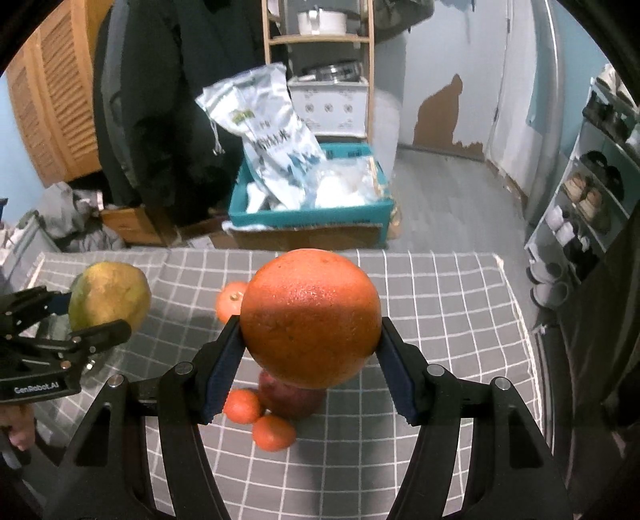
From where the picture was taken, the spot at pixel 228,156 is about 22 inches away.
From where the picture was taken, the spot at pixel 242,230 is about 20 inches away.
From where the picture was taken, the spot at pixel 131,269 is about 6 inches away.
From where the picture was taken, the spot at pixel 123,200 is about 23 inches away.
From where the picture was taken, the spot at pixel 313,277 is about 4 inches away.
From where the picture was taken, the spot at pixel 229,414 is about 8 inches away.
